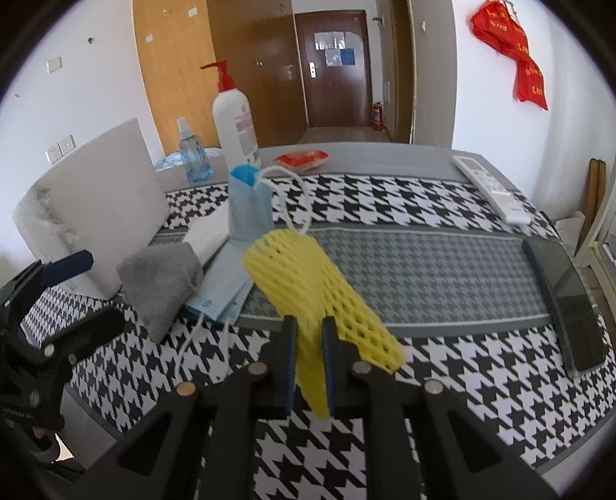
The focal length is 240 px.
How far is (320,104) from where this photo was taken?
3.040 metres

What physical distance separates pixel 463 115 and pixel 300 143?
227.8 cm

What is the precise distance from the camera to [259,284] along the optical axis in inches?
5.68

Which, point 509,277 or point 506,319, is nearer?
point 506,319

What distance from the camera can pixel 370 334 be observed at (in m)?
0.120

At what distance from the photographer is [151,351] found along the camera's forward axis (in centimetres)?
15.2

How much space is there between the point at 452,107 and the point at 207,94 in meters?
1.373

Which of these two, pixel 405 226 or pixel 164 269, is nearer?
pixel 164 269

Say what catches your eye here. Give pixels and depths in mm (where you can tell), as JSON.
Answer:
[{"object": "grey cloth", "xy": [162, 281], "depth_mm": 156}, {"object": "remote", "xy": [493, 188], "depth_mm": 236}, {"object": "black phone", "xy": [565, 303]}, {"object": "yellow foam net sleeve", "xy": [308, 284]}]

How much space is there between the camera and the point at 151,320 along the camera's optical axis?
15.2 cm

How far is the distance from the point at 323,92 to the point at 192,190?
11.608 ft

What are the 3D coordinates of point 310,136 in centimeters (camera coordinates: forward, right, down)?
(296.8, 3.5, -175.3)

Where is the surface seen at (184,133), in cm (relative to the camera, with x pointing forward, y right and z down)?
(31.8, -21.0, -21.9)

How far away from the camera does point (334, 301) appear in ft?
0.420

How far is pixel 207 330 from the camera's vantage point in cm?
16.4

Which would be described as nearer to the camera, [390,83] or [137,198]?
[137,198]

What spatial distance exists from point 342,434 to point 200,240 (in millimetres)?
211

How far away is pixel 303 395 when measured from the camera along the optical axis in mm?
107
